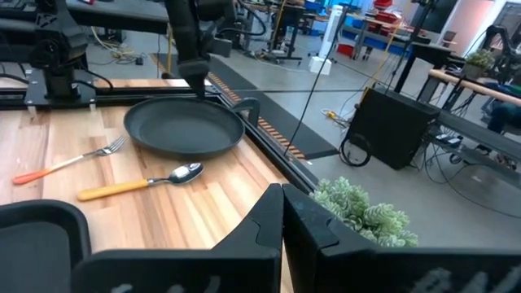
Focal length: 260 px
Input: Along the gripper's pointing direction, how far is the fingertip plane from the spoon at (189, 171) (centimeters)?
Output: 31.8 cm
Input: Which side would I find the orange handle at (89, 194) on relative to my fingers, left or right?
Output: left
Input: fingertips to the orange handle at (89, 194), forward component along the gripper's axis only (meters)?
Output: 0.241 m
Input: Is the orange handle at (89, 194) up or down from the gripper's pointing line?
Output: down
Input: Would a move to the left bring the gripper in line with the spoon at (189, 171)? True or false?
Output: true
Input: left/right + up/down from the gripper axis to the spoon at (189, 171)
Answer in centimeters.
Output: left 13.1 cm, then down 14.2 cm
